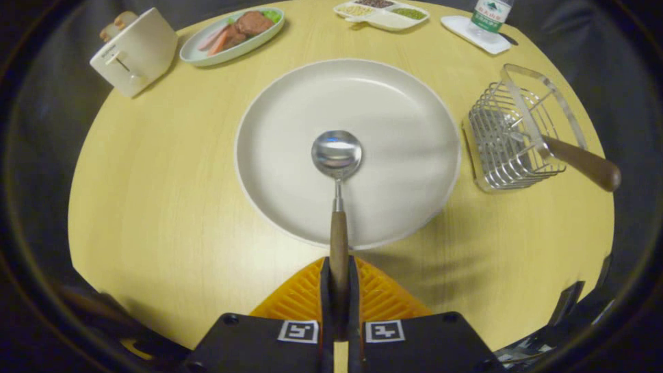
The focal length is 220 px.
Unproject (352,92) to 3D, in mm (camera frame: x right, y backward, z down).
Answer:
(23, -228, -119)

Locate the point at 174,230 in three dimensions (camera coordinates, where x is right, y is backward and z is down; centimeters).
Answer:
(-18.4, -21.0, 6.1)

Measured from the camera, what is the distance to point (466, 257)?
0.565 feet

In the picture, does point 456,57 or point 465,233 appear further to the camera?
point 456,57

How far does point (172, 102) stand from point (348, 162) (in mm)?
319

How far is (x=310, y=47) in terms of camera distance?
284 millimetres

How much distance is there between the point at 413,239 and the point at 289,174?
132mm

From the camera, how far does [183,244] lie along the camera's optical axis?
20.5 centimetres

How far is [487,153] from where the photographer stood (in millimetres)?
175

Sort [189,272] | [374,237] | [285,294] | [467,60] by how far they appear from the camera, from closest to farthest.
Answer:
[285,294] < [374,237] < [189,272] < [467,60]

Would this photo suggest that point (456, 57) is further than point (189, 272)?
Yes

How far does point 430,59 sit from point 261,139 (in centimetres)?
27.3

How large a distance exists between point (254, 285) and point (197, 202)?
0.392 feet

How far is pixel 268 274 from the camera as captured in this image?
0.189 m

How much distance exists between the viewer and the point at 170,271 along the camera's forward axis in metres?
0.197

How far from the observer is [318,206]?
0.195 m

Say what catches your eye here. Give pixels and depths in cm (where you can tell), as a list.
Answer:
- spoon (337, 196)
- toaster (136, 52)
- water bottle (492, 5)
- oval dish (194, 52): 29.4 cm
- wire holder (502, 148)
- yellow table (160, 209): 22.0 cm

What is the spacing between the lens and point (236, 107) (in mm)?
251
